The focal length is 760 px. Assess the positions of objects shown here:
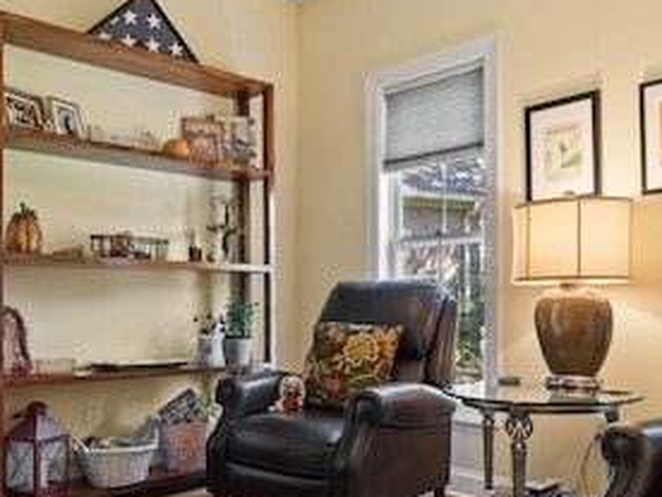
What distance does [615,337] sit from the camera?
123 inches

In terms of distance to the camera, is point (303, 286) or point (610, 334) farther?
point (303, 286)

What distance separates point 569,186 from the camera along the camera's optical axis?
3.32 m

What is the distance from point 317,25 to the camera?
15.3 ft

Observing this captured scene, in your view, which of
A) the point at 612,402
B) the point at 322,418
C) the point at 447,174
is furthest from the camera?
the point at 447,174

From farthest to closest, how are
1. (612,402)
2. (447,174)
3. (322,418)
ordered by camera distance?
1. (447,174)
2. (322,418)
3. (612,402)

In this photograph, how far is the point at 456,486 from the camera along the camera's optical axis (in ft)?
12.0

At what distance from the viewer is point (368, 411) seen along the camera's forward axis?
2.79 metres

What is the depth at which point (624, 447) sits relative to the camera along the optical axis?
1981 mm

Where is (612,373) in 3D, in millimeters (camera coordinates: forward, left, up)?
(3125, -1182, -526)

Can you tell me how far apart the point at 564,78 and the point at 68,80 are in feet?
7.69

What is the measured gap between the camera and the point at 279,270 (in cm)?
459

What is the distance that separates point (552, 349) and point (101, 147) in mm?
2210

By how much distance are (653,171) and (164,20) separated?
249cm

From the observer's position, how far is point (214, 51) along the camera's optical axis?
437 centimetres

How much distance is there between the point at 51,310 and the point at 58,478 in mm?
788

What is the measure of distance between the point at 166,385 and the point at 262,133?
1506 mm

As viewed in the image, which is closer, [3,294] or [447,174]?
[3,294]

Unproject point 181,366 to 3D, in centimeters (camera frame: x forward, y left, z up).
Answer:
(376, 75, -59)

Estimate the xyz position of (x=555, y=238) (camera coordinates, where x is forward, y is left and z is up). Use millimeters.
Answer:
(2915, -867, 32)

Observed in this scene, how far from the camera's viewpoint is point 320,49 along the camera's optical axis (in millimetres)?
4619

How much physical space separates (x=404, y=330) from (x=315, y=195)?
1.46m

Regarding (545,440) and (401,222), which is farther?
(401,222)
